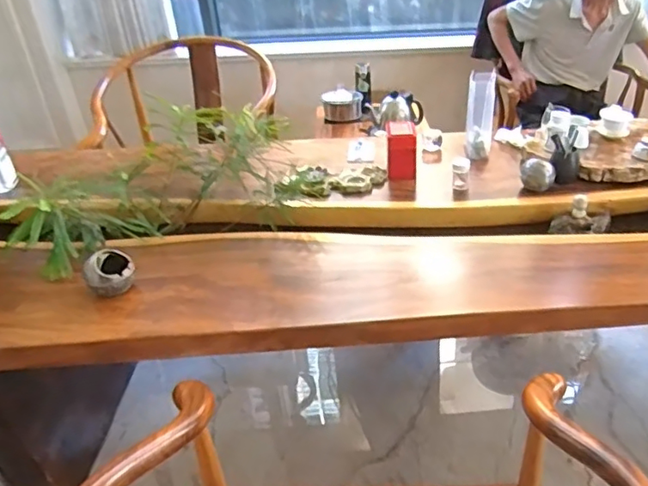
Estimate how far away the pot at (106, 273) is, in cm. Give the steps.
Opposite edges: (82, 272), (134, 272)
True size ≈ 10.4 cm
Size in the image = 134 - 82 = 52 px
Focal length ≈ 560 px
Depth = focal length × true size / size in the image = 560 × 10.4 / 52 = 112.0 cm
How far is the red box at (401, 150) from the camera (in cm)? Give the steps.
Opposite edges: (401, 121), (402, 180)
True size ≈ 16.7 cm
Size in the image = √((402 - 401)² + (180 - 121)²) = 59 px
Depth = focal length × true size / size in the image = 560 × 16.7 / 59 = 158.5 cm
